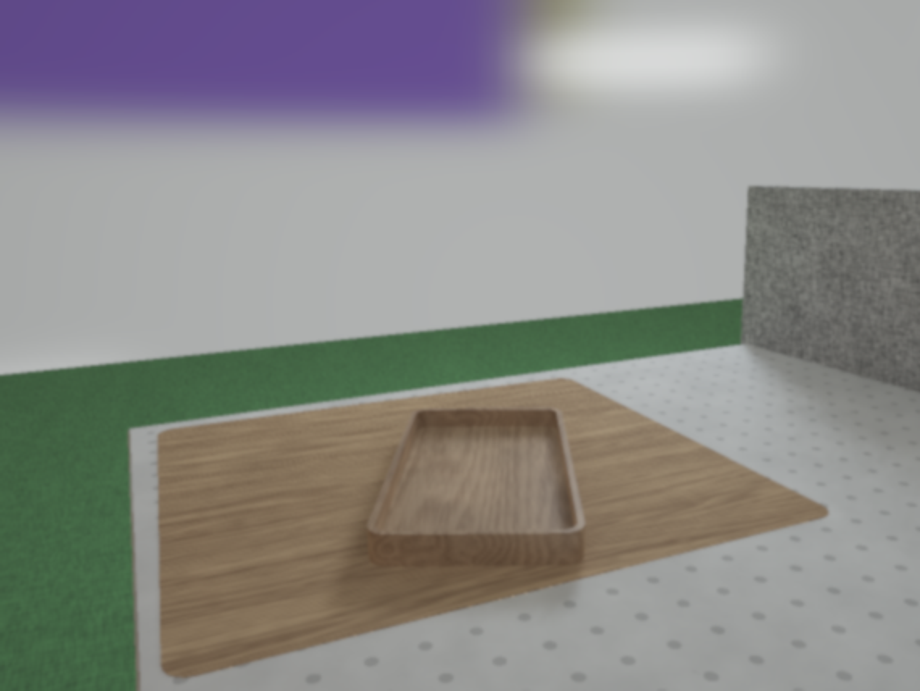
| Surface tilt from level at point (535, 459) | 0° |
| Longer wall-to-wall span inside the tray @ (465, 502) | 26 cm |
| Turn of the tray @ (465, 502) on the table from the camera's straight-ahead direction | 4° |
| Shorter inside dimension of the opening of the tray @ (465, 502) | 14 cm |
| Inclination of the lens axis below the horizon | 13° |
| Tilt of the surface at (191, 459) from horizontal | 0° |
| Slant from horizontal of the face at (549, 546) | 90° |
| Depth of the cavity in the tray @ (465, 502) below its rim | 2 cm |
